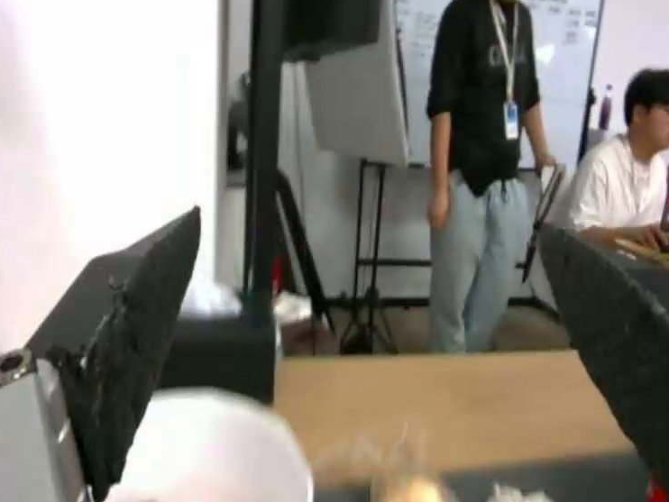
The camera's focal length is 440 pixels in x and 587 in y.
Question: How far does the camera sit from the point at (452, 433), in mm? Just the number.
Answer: 618

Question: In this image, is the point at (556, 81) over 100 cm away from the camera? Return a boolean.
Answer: true

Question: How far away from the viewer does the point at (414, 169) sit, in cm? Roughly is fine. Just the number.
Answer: 294

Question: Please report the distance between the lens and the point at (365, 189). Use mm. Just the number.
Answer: 2902

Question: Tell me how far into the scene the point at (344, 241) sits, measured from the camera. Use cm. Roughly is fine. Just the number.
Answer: 301

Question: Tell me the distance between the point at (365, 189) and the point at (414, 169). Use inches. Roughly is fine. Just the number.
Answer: 14

